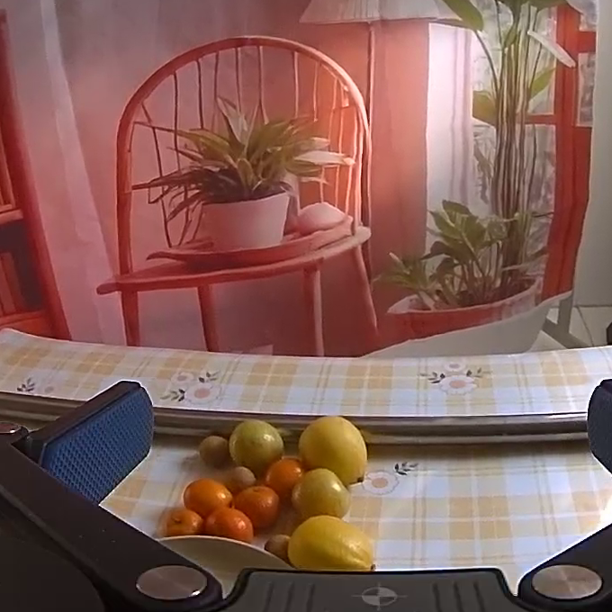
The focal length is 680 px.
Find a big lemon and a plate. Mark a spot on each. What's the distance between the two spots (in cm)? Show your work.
Big lemon: at (334, 446), depth: about 53.3 cm
Plate: at (209, 547), depth: about 45.5 cm
Offset in the image plane: about 10.9 cm
Depth offset = 53.3 - 45.5 = 7.8 cm
Distance = sqrt(offset in the image plane^2 + depth offset^2) = sqrt(10.9^2 + 7.8^2) = 13.4 cm
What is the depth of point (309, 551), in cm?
42.9
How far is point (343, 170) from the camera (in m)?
1.09
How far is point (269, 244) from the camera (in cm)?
107.2
